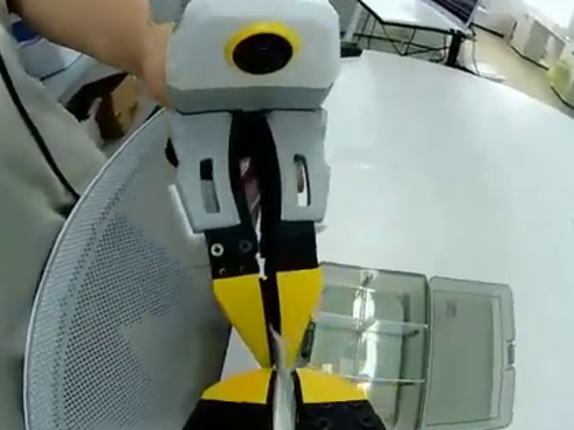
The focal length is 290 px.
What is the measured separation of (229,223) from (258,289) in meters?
0.031

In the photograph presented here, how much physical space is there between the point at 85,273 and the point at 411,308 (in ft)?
1.068

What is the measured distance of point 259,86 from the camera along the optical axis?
0.116m

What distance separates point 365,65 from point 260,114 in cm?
59.3

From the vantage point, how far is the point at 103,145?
132.3cm

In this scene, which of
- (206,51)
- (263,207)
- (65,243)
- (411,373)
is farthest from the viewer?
(411,373)

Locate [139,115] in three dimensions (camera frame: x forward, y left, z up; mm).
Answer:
(1486, 864, 610)

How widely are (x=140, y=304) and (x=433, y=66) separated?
2.676ft

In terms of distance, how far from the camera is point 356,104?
0.507 meters

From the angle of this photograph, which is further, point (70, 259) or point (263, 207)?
point (70, 259)

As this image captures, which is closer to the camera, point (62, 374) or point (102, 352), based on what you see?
point (62, 374)

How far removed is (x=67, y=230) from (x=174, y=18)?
19.0cm

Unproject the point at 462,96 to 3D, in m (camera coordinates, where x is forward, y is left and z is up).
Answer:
(0.545, -0.409, 0.285)

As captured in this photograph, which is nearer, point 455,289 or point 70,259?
point 70,259

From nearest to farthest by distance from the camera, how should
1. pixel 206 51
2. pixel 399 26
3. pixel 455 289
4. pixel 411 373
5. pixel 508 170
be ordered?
pixel 206 51 < pixel 411 373 < pixel 455 289 < pixel 508 170 < pixel 399 26

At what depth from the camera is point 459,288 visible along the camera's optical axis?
10.55 inches

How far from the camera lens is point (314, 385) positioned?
8.8cm

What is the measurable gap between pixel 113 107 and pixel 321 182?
1561 mm

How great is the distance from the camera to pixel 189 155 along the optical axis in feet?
0.415

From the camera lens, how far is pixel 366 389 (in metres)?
0.248

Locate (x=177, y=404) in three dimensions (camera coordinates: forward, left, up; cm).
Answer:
(24.1, 11.5, -19.9)

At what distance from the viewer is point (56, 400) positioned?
0.438 ft

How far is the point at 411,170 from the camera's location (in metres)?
0.410
